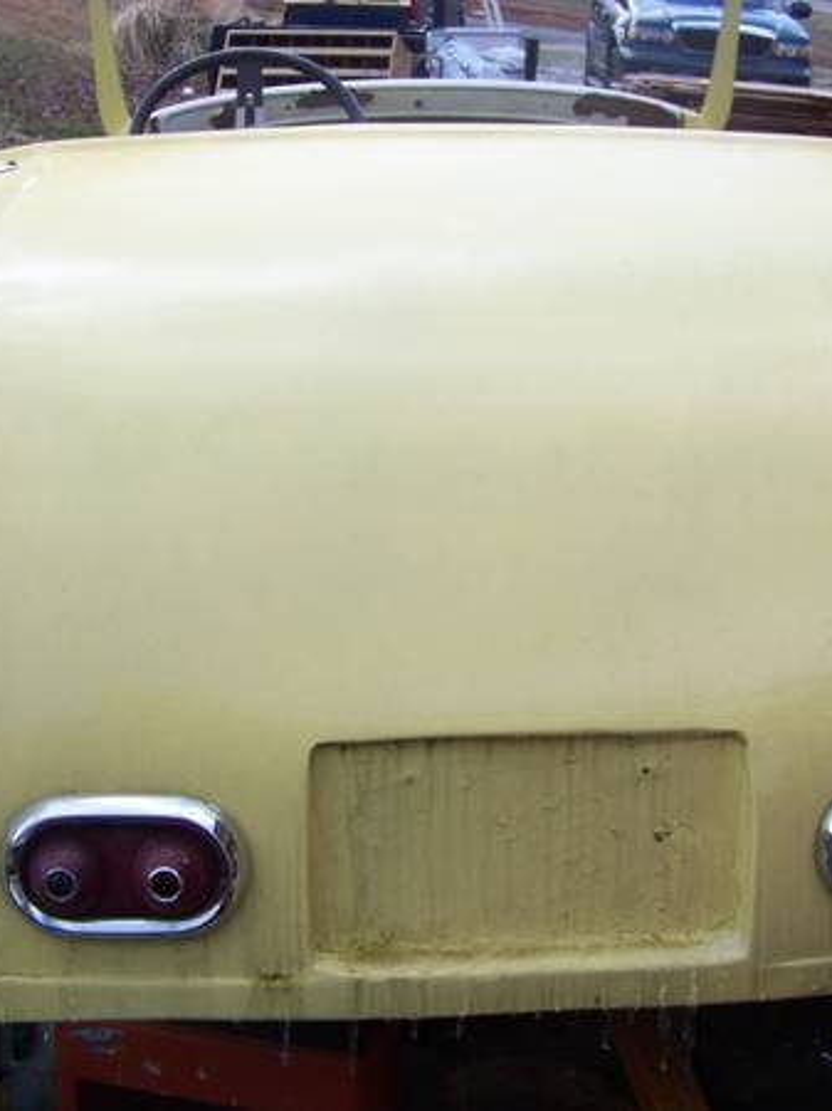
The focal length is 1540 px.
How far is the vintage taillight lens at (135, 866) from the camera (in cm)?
120.5
